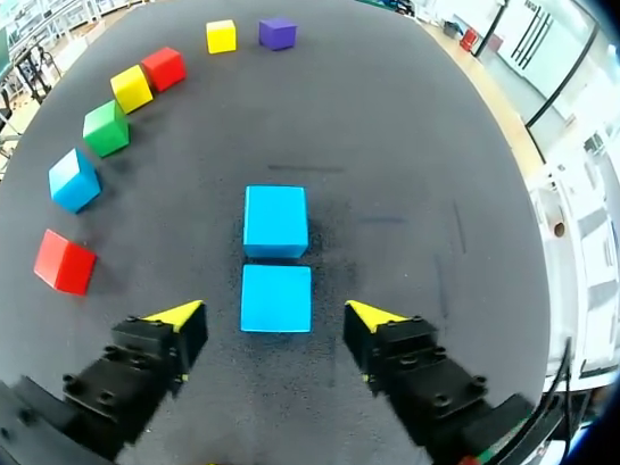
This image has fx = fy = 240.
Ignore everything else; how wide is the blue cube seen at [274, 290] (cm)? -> ~2.9 centimeters
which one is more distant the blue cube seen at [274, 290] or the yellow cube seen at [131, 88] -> The yellow cube
